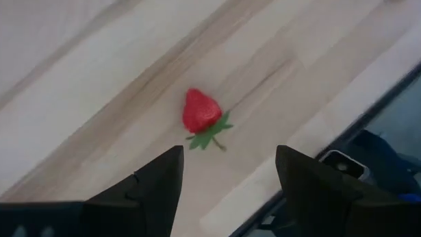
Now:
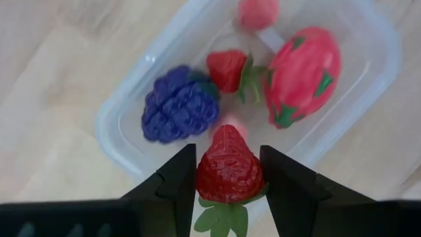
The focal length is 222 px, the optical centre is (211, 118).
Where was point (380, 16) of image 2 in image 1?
out of view
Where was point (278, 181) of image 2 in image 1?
on the gripper
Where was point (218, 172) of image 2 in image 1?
moved
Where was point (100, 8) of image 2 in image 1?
out of view
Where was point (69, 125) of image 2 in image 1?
out of view
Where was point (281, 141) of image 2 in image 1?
out of view
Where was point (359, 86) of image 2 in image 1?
out of view
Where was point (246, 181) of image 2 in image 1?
moved
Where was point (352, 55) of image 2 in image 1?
out of view
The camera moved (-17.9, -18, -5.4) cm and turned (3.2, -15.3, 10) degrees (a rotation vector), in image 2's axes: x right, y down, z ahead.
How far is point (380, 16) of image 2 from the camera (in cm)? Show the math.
Match in image 1: out of view, so can't triangulate
Depth ≈ 18.1 cm
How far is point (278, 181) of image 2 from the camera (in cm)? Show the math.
Match in image 1: it moves with the camera, so can't triangulate
Depth ≈ 8.2 cm
